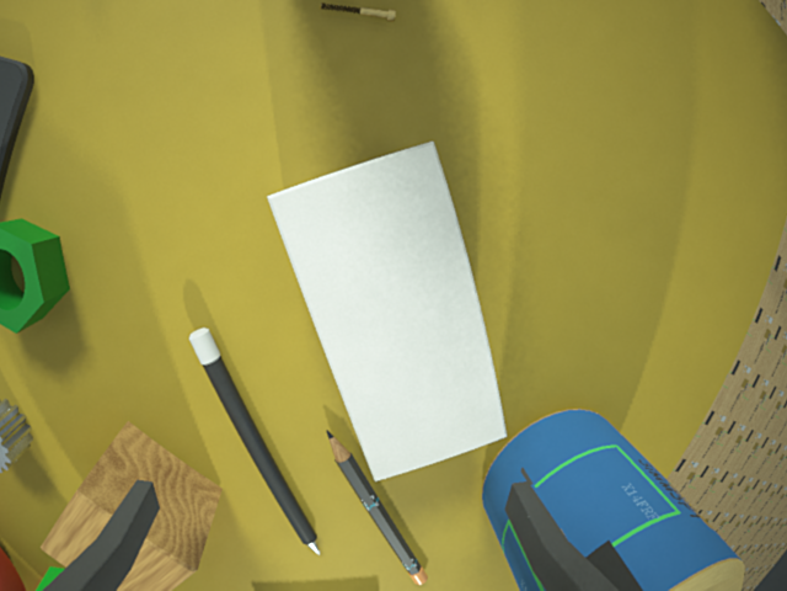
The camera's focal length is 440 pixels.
### What distance lies between the can near x=606, y=509 and the tips of the gripper? Measure in cm. Use a full sentence.
Measured from the fingertips, the can near x=606, y=509 is 9.1 cm away.

### Is the closest approach of the TCP's axis to the box near x=395, y=308 within 4 cm? (yes/no)
No.

### In 3D, how far are the fingertips from the pen near x=251, y=435? Measure in cm. Use a full sentence.
The gap from the gripper tips to the pen near x=251, y=435 is around 6.1 cm.

### Measure how far the cube near x=171, y=526 is from the gripper's fingertips. Measure in cm. Use a full sentence.
The cube near x=171, y=526 is located 7.2 cm from the end effector's fingertips.

